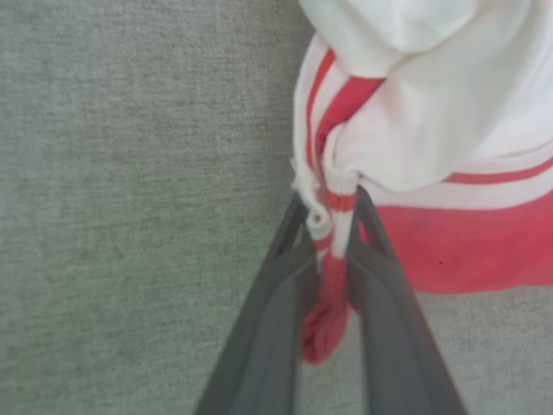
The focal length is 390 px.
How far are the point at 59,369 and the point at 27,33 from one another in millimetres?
91

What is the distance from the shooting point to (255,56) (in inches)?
4.74

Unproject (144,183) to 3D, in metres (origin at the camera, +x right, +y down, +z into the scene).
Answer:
(-0.037, -0.007, 0.117)

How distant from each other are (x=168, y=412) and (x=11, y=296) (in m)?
0.053

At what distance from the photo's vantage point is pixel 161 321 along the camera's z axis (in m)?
0.120

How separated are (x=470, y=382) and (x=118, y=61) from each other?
0.164 meters

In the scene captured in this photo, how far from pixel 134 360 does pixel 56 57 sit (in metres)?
0.087

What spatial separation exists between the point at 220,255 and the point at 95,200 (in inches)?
1.46

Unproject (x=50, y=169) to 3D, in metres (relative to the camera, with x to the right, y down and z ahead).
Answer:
(-0.060, -0.011, 0.114)

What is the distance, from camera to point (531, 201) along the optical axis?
13.1 cm

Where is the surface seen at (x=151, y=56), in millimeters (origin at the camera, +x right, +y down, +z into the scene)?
(-37, -44, 116)

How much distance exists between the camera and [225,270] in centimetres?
12.1

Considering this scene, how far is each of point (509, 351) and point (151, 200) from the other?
143 mm

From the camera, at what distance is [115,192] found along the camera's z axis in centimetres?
11.6

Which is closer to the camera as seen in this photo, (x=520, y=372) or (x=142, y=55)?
(x=142, y=55)

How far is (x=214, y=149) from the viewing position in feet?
0.392

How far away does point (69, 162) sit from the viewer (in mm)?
114

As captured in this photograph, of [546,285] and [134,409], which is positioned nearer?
[134,409]

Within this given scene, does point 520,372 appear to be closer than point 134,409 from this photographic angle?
No

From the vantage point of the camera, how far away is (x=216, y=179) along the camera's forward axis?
0.393ft

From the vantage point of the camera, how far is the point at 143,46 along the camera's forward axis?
0.381ft
